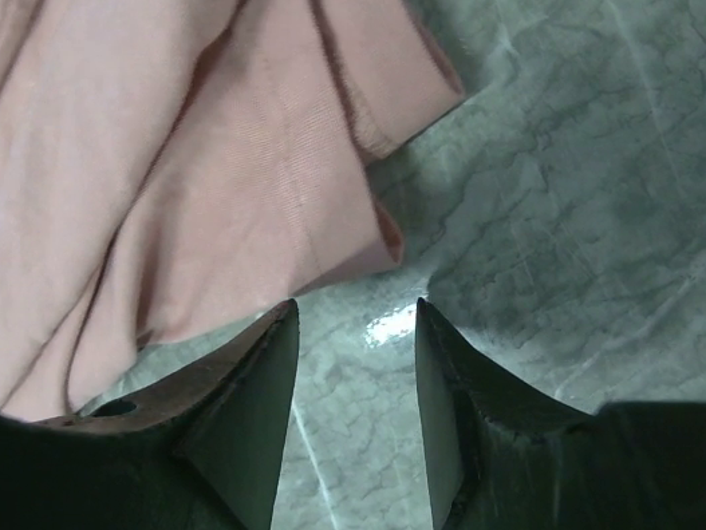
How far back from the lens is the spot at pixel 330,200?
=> 13.8 cm.
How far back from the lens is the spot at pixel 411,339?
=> 15.8 cm.
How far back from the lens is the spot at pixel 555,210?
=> 12.4 cm.
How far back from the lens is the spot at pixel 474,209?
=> 13.2 cm.
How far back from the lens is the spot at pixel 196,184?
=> 15.4 cm.
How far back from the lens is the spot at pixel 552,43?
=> 10.8 cm.
